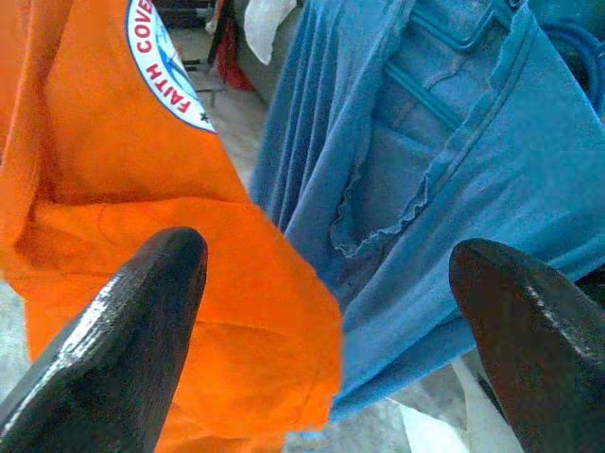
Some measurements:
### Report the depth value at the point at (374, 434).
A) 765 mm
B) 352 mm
A) 765 mm

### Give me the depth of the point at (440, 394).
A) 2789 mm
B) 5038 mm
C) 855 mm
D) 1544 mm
C) 855 mm

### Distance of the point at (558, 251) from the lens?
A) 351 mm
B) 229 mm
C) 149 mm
B) 229 mm

